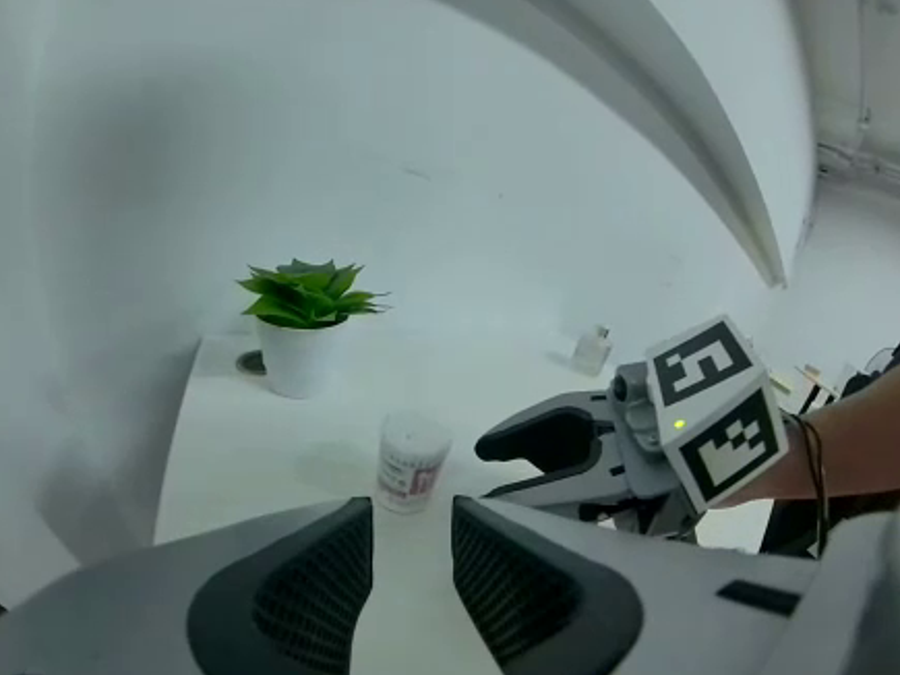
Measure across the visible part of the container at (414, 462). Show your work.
Real size ≈ 5.0 cm
Opposite edges: (380, 452), (440, 474)
Apparent size = √((440 − 380)² + (474 − 452)²) = 64 px
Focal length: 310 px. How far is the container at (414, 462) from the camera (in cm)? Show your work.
Depth = focal length × real size / apparent size = 310 × 5.0 / 64 = 24.2 cm
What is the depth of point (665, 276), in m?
0.931
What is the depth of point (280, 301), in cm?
28.9
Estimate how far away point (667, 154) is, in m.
0.678
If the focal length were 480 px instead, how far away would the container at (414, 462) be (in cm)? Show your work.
Depth = focal length × real size / apparent size = 480 × 5.0 / 64 = 37.5 cm
